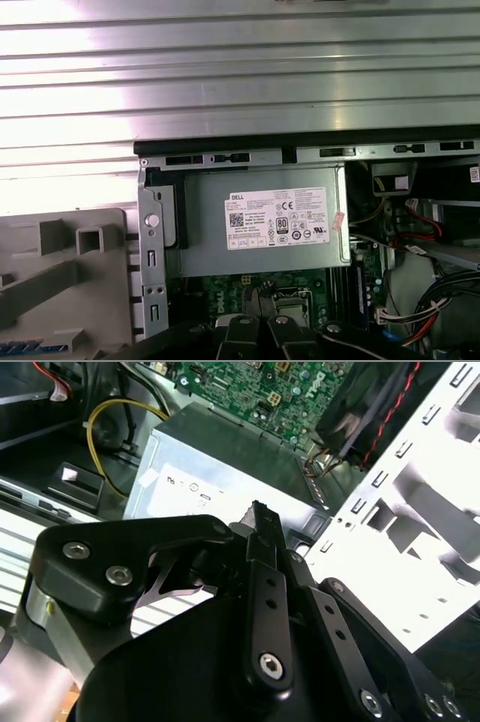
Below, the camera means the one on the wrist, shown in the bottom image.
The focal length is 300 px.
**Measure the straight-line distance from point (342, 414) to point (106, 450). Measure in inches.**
10.6 inches

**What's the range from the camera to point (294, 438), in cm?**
32.9 centimetres

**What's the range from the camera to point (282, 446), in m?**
0.344 metres

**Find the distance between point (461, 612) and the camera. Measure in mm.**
478 millimetres

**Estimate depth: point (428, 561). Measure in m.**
0.423 metres

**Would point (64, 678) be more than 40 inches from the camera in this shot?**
no

